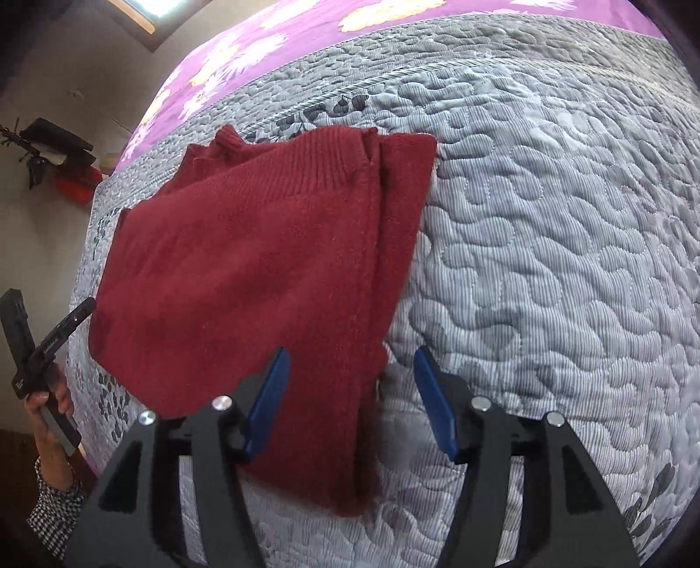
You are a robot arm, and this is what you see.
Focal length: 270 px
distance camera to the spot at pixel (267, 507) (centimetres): 15.2
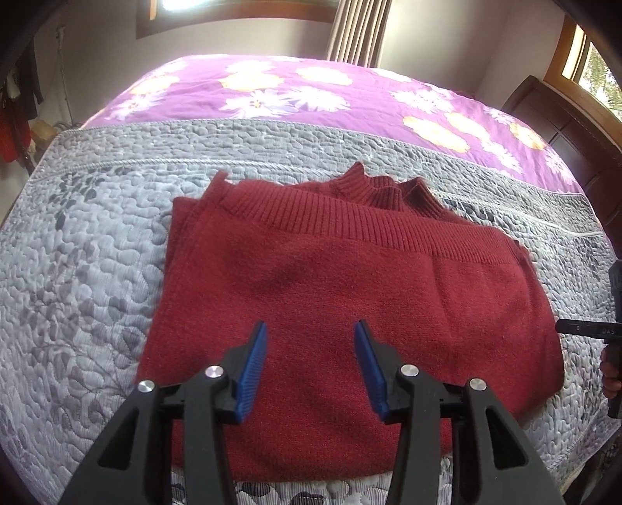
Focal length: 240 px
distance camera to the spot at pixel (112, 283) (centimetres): 17.5
